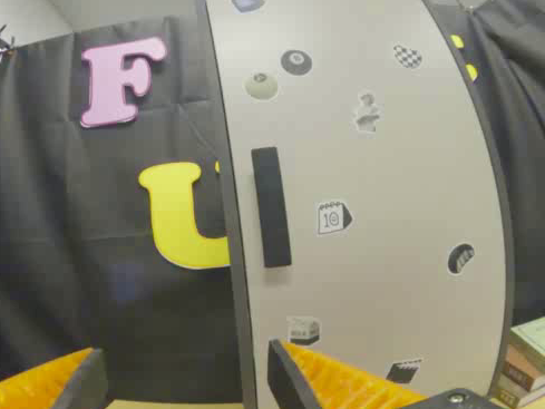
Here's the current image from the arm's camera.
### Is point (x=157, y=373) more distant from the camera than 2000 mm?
No

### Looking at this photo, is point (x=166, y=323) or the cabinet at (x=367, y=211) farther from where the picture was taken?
point (x=166, y=323)

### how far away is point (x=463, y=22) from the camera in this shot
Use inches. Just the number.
44

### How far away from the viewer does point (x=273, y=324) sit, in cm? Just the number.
43

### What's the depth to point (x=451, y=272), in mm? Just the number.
421

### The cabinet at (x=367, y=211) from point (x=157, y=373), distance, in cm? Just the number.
81

